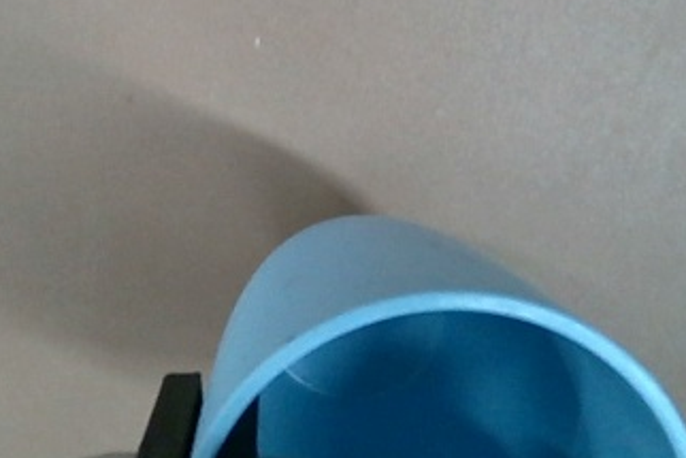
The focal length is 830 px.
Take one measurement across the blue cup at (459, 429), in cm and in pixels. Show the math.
Actual size: about 7.2 cm
Edges: (200, 432), (685, 427)
Size in the image = sqrt((685 - 200)^2 + (432 - 427)^2) = 485 px
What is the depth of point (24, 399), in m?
0.234
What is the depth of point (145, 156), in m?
0.221
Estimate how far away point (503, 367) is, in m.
0.194
